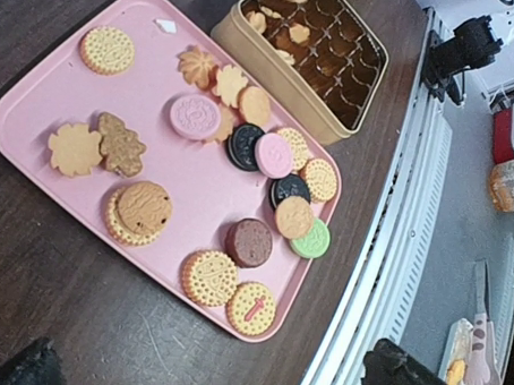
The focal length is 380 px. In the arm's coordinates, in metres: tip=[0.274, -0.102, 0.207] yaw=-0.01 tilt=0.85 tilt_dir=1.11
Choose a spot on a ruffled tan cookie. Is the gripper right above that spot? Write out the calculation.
Ruffled tan cookie: at (231, 82)
Spot straight below the gripper: (94, 312)
Gap right in the picture ≈ 0.109 m
Gap up in the picture ≈ 0.215 m
Picture right, in the arm's axes = (cos(yaw), sin(yaw)) = (cos(-0.01), sin(-0.01)) = (1.000, -0.010)
Picture up, in the arm's axes = (-sin(yaw), cos(yaw)) = (0.010, 1.000)
Move = gap right · picture right + gap up · picture up = 0.109 · (1.000, -0.010) + 0.215 · (0.010, 1.000) = (0.111, 0.214) m
Target = tip + move = (0.274, -0.102) + (0.111, 0.214) = (0.385, 0.112) m
Distance to move = √(0.111² + 0.214²) = 0.241 m
Lined up (within 0.02 m)? 0.241 ≥ 0.02, so no
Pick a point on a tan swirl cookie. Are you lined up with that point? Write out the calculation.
Tan swirl cookie: at (121, 147)
Spot straight below the gripper: (94, 312)
Gap right in the picture ≈ 0.010 m
Gap up in the picture ≈ 0.130 m
Picture right, in the arm's axes = (cos(yaw), sin(yaw)) = (cos(-0.01), sin(-0.01)) = (1.000, -0.010)
Picture up, in the arm's axes = (-sin(yaw), cos(yaw)) = (0.010, 1.000)
Move = gap right · picture right + gap up · picture up = 0.010 · (1.000, -0.010) + 0.130 · (0.010, 1.000) = (0.011, 0.130) m
Target = tip + move = (0.274, -0.102) + (0.011, 0.130) = (0.285, 0.028) m
Distance to move = √(0.011² + 0.130²) = 0.130 m
Lined up (within 0.02 m)? 0.130 ≥ 0.02, so no
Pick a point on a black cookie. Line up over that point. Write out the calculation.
Black cookie: at (241, 142)
Spot straight below the gripper: (94, 312)
Gap right in the picture ≈ 0.122 m
Gap up in the picture ≈ 0.156 m
Picture right, in the arm's axes = (cos(yaw), sin(yaw)) = (cos(-0.01), sin(-0.01)) = (1.000, -0.010)
Picture up, in the arm's axes = (-sin(yaw), cos(yaw)) = (0.010, 1.000)
Move = gap right · picture right + gap up · picture up = 0.122 · (1.000, -0.010) + 0.156 · (0.010, 1.000) = (0.124, 0.155) m
Target = tip + move = (0.274, -0.102) + (0.124, 0.155) = (0.398, 0.053) m
Distance to move = √(0.124² + 0.155²) = 0.198 m
Lined up before the move (within 0.02 m)? 0.198 ≥ 0.02, so no
